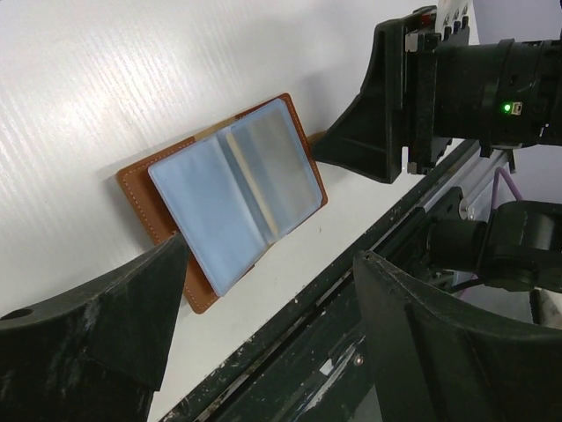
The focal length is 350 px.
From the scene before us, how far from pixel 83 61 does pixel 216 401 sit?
0.247m

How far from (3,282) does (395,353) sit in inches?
7.48

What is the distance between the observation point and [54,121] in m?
0.186

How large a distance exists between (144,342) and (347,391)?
0.965ft

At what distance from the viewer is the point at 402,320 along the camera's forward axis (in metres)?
0.095

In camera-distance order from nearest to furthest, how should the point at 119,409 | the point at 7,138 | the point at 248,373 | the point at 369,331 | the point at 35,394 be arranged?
the point at 35,394 < the point at 119,409 < the point at 369,331 < the point at 7,138 < the point at 248,373

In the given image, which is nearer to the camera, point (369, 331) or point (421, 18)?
point (369, 331)

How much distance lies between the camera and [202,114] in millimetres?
241

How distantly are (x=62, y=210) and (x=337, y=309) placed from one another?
0.824ft

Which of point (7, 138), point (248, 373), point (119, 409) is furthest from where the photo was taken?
point (248, 373)

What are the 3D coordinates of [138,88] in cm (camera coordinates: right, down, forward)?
(-8.8, -7.6, 21.4)

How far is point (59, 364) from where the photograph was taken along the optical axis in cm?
7.0

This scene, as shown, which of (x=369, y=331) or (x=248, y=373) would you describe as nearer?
(x=369, y=331)

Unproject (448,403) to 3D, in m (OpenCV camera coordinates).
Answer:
(0.035, 0.040, 0.071)

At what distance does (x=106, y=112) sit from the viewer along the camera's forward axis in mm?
202

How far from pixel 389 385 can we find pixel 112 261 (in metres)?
0.170

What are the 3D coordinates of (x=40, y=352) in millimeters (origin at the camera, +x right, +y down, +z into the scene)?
(-45, 27, 64)

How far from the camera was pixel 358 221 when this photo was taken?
0.353 meters

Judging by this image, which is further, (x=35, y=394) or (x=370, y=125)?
(x=370, y=125)

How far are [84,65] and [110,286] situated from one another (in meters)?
0.156

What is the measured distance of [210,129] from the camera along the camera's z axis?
244 mm

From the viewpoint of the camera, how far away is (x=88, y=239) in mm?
198

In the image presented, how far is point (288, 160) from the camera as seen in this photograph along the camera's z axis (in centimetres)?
28.4
